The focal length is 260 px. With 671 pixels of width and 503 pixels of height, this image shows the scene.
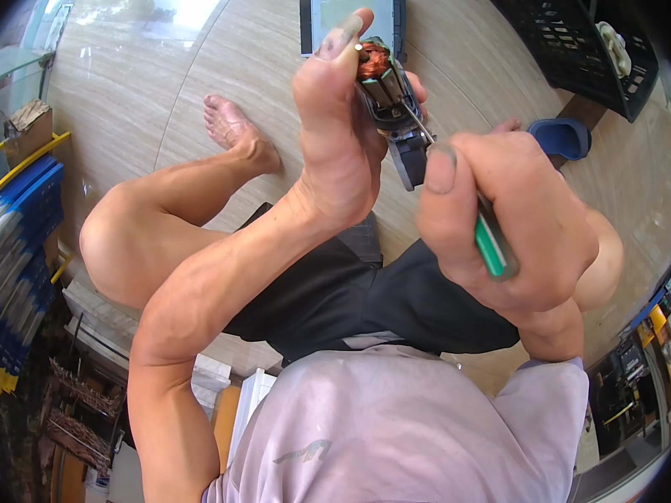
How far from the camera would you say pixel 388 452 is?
6.40 inches

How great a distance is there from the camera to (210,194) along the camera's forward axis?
32.6cm

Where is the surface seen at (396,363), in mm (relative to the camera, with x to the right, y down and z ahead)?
(77, 140, 294)

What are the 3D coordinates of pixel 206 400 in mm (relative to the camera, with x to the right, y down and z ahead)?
(-783, 910, 1239)

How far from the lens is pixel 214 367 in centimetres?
120.6

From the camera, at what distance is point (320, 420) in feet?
0.59

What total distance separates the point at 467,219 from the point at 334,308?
314mm

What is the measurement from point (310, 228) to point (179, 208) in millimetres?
211

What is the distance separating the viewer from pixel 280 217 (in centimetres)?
16.6

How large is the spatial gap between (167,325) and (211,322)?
43mm

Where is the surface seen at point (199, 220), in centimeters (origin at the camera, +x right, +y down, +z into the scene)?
(-18.9, -4.5, 32.3)

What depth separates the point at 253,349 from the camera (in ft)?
4.86

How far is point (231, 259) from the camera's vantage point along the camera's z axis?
17.7 centimetres

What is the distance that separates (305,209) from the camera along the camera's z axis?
0.16m

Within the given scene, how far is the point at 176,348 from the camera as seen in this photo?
19.3cm
